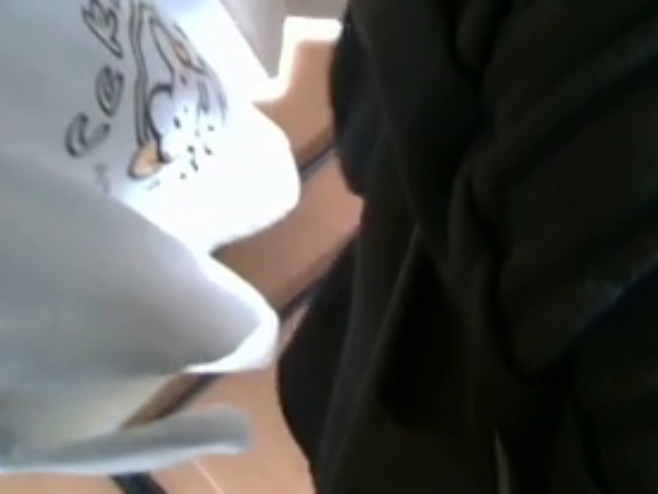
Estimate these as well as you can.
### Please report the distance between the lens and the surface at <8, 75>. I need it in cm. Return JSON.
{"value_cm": 39.7}

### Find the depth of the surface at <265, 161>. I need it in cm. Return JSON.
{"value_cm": 86.1}

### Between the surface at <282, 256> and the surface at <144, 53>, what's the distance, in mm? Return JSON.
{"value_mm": 759}

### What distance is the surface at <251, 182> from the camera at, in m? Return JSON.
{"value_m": 0.827}

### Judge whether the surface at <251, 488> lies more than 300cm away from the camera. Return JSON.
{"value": false}

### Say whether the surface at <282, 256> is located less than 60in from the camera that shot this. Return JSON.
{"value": true}

